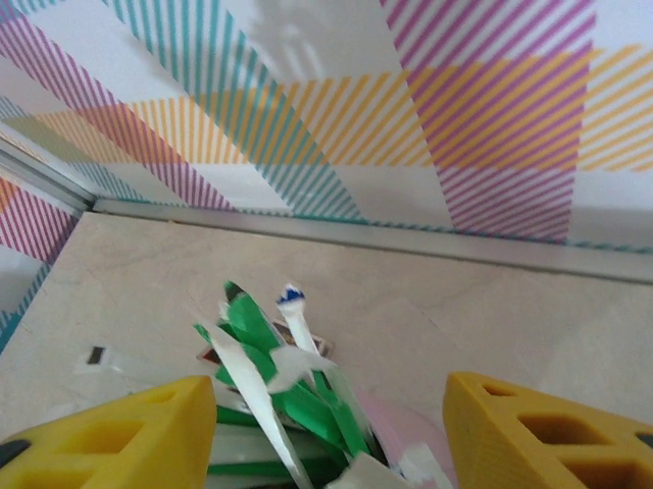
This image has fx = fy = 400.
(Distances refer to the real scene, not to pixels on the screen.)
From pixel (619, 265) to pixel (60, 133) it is fifty-seven centimetres.
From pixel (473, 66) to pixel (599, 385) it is twenty-one centimetres.
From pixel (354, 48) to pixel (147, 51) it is fifteen centimetres.
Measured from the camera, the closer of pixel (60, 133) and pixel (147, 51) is pixel (147, 51).
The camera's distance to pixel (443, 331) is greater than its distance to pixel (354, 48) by nine centimetres.
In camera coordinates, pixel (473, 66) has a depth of twenty centimetres.
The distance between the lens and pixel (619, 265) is twenty-nine centimetres.
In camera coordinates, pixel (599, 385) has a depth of twenty-five centimetres.
